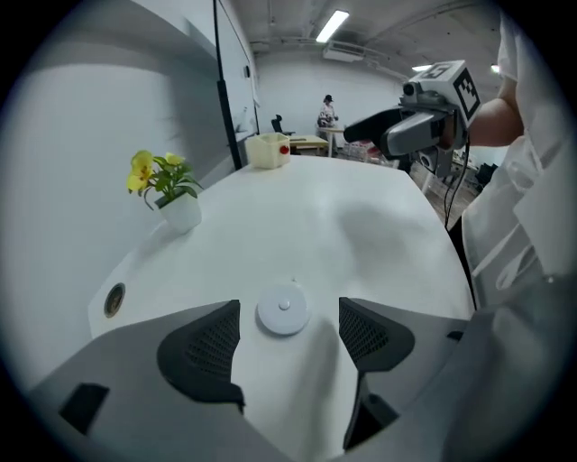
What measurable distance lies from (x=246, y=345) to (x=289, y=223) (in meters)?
0.176

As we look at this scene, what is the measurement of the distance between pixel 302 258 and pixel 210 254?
13.6cm

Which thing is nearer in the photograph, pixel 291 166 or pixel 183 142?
pixel 291 166

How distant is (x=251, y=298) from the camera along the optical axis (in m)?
0.138

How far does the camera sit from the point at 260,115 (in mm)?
3164

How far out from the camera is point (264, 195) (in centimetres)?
30.1

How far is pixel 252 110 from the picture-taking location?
111.9cm

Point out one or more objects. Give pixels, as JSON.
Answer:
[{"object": "tape measure", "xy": [283, 310]}]

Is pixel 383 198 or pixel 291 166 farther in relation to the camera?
pixel 291 166

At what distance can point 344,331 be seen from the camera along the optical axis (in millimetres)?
76

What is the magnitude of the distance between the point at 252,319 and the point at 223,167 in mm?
1350

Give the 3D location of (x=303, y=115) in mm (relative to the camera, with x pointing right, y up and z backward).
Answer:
(444, 3260, -3089)

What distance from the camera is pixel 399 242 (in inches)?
6.80

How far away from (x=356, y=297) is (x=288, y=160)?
1.614 ft

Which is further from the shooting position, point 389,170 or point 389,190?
point 389,170

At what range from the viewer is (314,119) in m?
3.117

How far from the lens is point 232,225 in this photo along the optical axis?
0.761ft

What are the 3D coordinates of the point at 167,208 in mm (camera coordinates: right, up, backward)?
(-191, 38, -173)
